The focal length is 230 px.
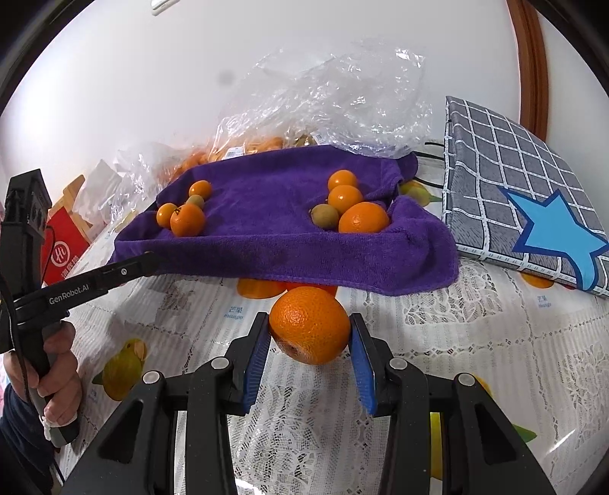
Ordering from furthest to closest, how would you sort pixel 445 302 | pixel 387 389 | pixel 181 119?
1. pixel 181 119
2. pixel 445 302
3. pixel 387 389

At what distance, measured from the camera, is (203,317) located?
0.556ft

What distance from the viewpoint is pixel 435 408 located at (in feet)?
0.20

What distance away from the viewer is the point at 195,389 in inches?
2.41

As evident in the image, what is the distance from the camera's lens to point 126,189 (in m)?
0.36

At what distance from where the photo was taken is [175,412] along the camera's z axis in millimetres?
63

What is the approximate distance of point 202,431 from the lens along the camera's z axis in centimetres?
4.5

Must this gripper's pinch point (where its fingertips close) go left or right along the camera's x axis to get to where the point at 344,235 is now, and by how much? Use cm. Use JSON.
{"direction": "right", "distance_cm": 2.2}

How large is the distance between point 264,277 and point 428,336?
129 mm

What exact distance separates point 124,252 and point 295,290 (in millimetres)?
243

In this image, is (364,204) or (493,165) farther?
(493,165)

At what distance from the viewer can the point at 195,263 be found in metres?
0.20

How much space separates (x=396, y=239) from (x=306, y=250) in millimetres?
61

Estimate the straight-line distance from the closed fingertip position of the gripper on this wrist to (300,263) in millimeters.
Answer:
53

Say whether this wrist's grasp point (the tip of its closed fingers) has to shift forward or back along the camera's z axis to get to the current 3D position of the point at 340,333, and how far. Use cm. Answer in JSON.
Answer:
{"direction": "back", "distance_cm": 2.6}

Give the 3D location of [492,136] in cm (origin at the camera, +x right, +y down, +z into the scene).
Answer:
(26.1, -17.4, 22.2)

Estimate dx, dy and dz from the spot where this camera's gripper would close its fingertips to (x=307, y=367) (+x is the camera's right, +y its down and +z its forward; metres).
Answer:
(-0.002, 0.028, 0.001)

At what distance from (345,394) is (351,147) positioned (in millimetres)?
273

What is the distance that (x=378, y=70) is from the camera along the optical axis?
222 mm

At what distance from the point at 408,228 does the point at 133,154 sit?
0.47 metres

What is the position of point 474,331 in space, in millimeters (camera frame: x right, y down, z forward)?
(107, 47, 119)

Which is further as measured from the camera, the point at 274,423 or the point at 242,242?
the point at 242,242

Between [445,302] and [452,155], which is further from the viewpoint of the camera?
[452,155]

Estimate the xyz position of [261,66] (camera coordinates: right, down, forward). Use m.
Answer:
(-0.078, -0.314, 0.280)

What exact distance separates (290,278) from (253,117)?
1.236 feet

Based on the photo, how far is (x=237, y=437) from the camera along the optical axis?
0.326 ft

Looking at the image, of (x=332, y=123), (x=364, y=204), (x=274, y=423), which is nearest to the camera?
(x=274, y=423)
